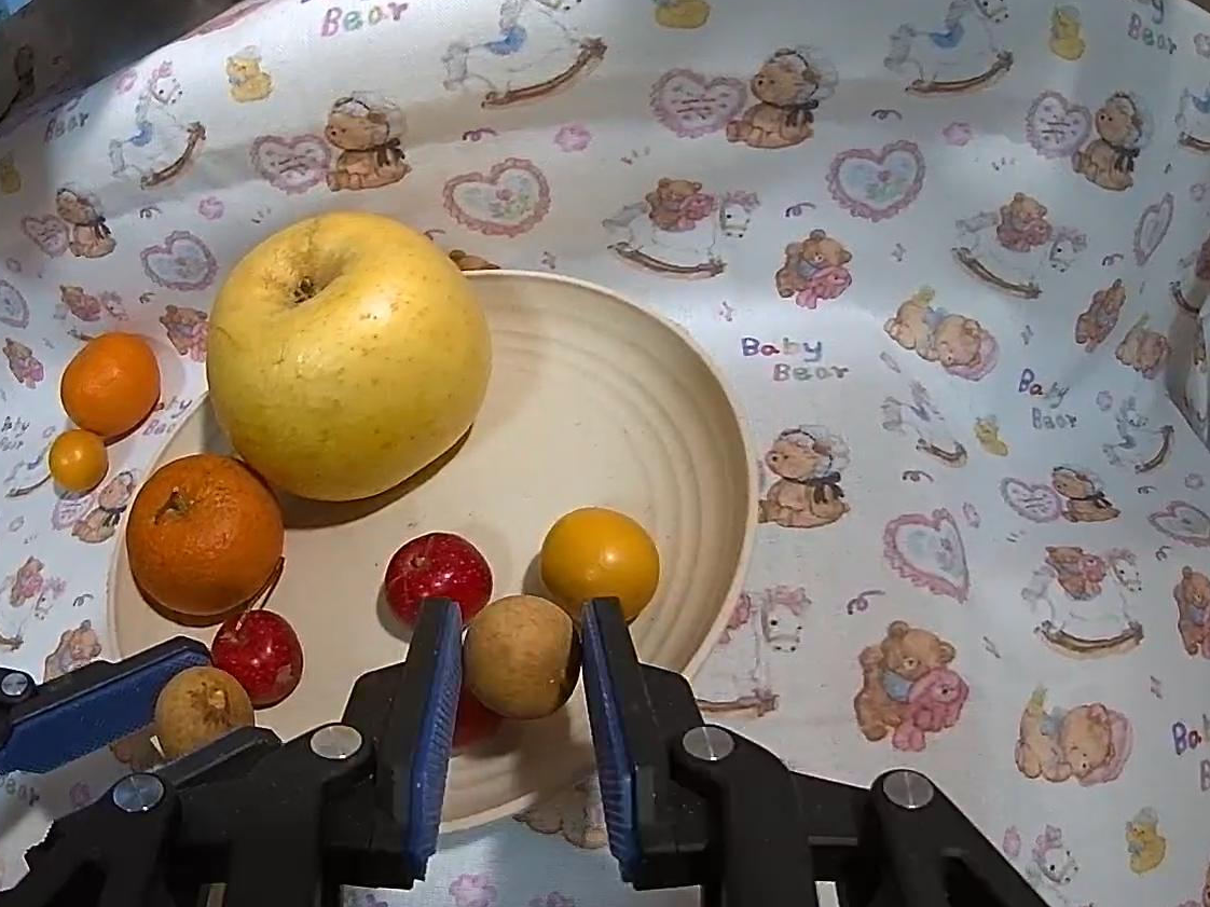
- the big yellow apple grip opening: 79 mm.
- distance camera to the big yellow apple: 158 mm.
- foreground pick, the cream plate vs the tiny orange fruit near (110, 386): The cream plate.
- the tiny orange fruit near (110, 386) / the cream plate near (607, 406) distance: 210 mm.
